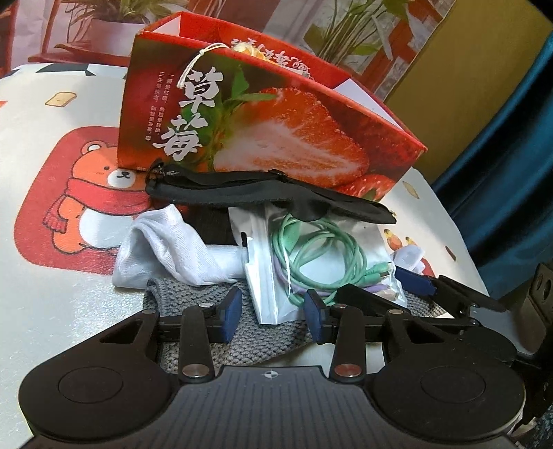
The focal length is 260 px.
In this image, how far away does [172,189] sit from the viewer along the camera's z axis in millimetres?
172

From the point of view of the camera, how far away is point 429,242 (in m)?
0.396

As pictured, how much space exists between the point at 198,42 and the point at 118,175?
0.454 ft

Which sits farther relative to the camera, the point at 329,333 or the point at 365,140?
the point at 365,140

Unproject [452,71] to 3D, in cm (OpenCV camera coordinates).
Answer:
(51.2, -45.7, 48.1)

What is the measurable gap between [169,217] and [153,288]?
45 millimetres

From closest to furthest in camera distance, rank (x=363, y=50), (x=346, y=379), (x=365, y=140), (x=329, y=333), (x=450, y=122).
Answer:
(x=346, y=379) → (x=329, y=333) → (x=365, y=140) → (x=363, y=50) → (x=450, y=122)

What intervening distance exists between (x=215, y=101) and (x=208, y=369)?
0.599 ft

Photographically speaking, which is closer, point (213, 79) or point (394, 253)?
point (213, 79)

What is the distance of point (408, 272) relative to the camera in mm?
222

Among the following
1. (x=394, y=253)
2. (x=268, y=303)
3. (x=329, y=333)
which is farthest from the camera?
(x=394, y=253)

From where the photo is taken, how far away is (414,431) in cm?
3.4

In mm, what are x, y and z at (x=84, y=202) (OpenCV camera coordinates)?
(-156, -25, 172)

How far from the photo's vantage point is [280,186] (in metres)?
0.203

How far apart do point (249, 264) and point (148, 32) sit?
17.9 centimetres

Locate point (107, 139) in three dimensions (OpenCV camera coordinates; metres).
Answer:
(-0.178, -0.102, 0.224)

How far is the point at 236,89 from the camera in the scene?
172mm

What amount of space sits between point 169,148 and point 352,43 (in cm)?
56.6

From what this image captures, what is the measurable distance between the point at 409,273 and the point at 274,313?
14.6 centimetres

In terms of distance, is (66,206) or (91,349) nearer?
(91,349)

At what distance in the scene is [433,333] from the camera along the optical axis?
71 mm

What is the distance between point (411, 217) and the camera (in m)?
0.420

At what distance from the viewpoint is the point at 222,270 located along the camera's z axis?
16.5 centimetres
